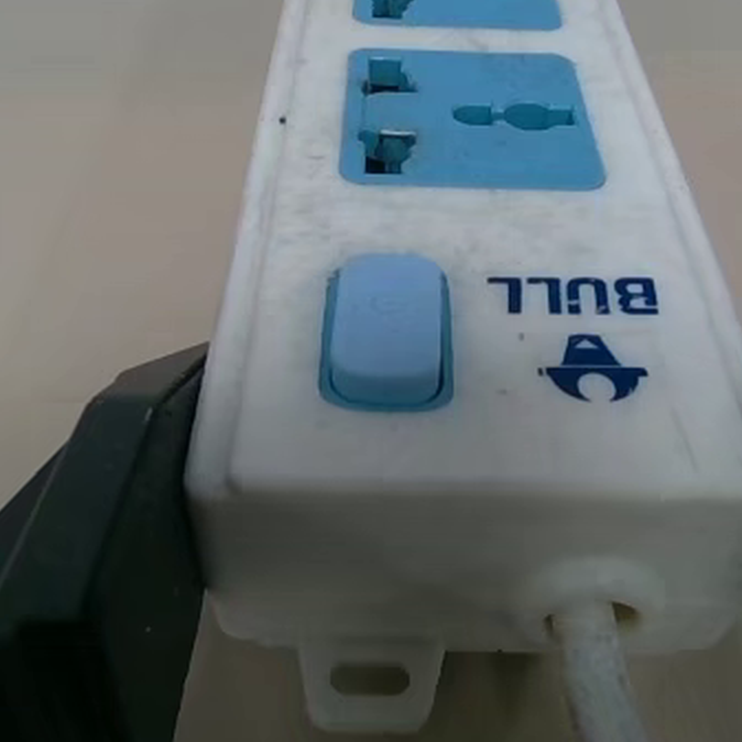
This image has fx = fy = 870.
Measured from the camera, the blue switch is 81 mm away.
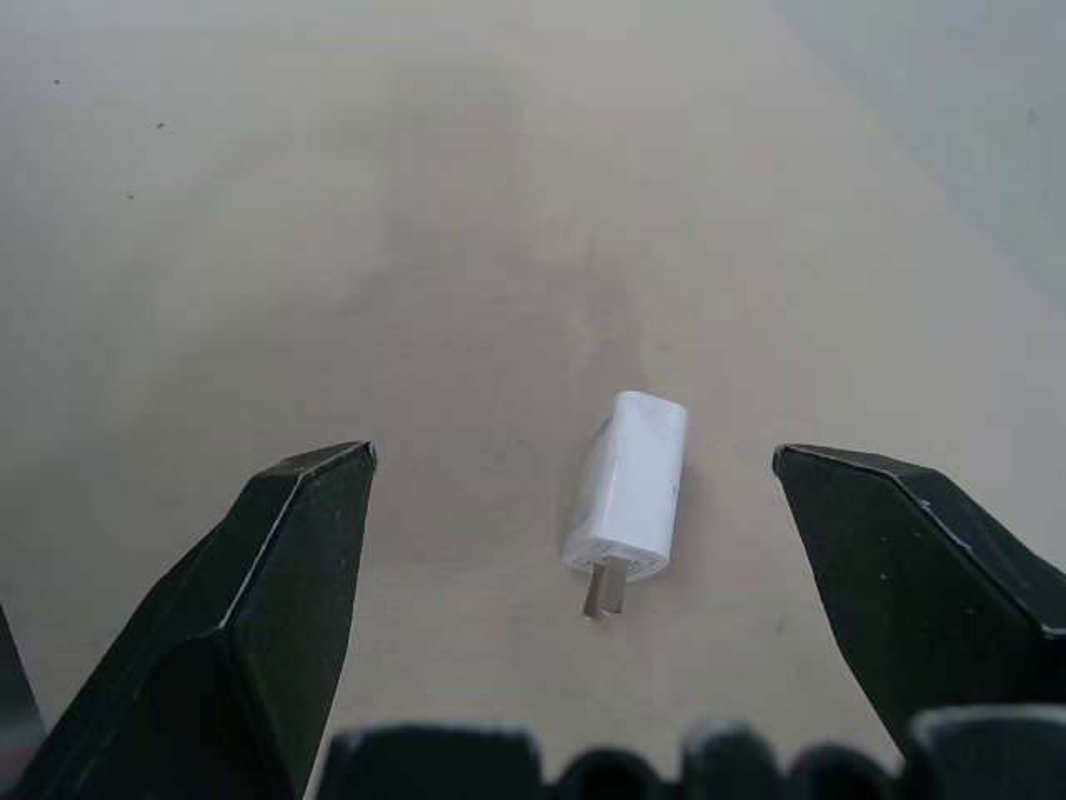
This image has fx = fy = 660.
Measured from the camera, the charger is 165 mm away.
